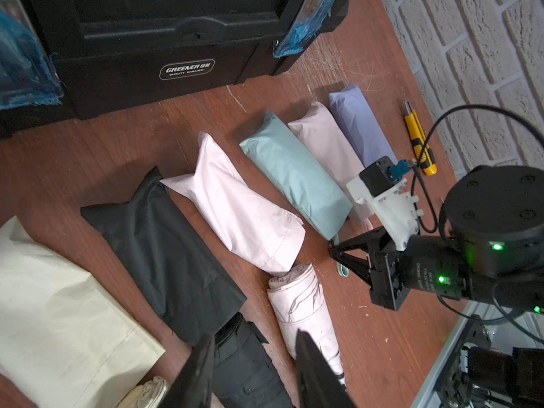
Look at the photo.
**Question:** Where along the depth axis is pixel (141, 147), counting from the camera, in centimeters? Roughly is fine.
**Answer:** 25cm.

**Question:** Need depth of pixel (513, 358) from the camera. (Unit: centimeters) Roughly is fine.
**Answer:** 39cm.

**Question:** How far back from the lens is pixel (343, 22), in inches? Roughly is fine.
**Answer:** 19in.

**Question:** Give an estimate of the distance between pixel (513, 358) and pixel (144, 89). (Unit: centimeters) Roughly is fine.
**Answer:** 65cm.

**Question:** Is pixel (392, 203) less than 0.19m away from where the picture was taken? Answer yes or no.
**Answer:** No.

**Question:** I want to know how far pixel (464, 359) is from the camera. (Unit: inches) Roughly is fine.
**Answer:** 17in.

